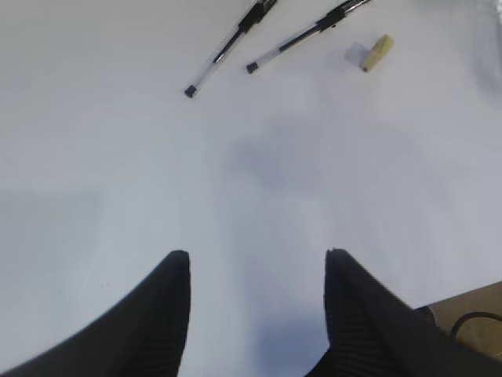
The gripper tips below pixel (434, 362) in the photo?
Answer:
No.
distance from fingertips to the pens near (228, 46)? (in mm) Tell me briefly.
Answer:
Distance is 288 millimeters.
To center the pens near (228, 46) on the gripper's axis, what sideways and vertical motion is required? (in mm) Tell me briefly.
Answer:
Move the gripper 26 millimeters left and 55 millimeters up.
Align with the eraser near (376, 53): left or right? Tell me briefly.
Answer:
Confirmed: right.
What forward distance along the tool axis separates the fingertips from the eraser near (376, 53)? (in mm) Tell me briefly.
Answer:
Around 268 millimeters to go.
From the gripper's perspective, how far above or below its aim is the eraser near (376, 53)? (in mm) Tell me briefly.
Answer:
Approximately 49 millimeters up.
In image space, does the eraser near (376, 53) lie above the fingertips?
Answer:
Yes.
